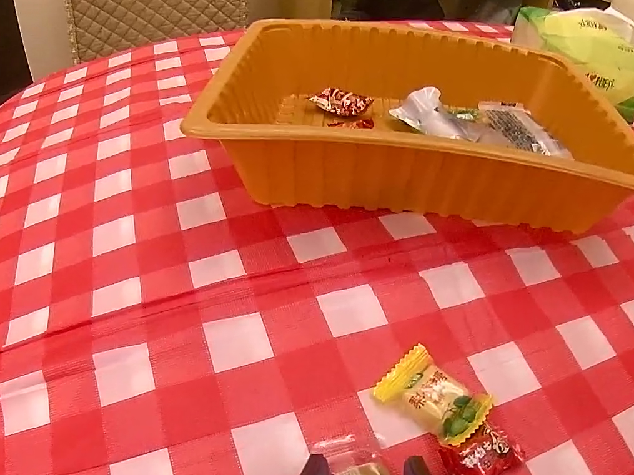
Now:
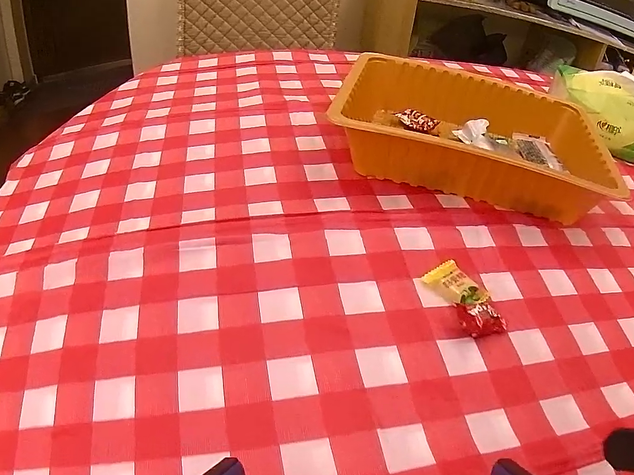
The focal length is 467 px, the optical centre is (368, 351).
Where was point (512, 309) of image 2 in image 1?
[527, 415]
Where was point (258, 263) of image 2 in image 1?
[104, 407]
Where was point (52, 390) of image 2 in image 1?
out of view
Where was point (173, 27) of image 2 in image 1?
[66, 38]
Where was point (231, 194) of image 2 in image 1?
[73, 276]
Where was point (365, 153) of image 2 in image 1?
[259, 173]
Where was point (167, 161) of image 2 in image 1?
[2, 234]
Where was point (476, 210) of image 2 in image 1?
[446, 236]
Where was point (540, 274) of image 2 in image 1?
[559, 333]
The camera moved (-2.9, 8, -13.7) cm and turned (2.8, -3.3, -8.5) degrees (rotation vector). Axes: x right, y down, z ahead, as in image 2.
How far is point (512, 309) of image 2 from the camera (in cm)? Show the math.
In image 1: (527, 415)
Lens distortion: too large to triangulate
Depth by eye ≈ 33.0 cm
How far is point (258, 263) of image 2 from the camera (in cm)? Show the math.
In image 1: (104, 407)
Lens distortion: too large to triangulate
Depth by eye ≈ 32.2 cm
